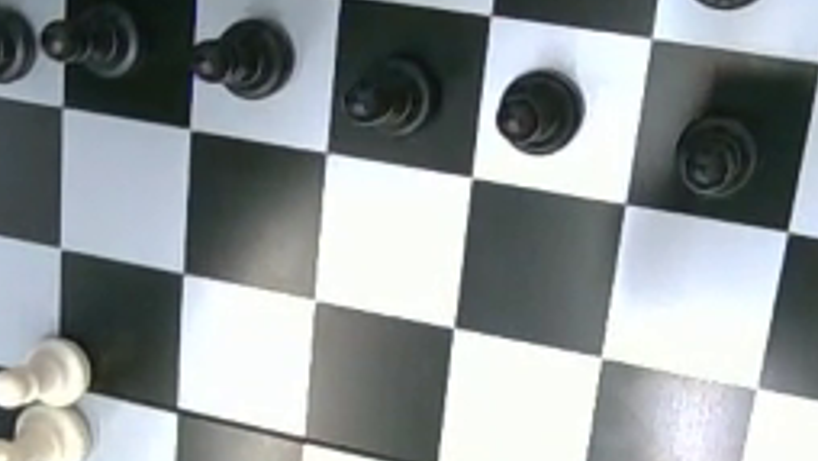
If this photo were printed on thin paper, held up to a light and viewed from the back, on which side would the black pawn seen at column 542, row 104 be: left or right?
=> Left.
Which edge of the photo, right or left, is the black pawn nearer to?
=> Right.
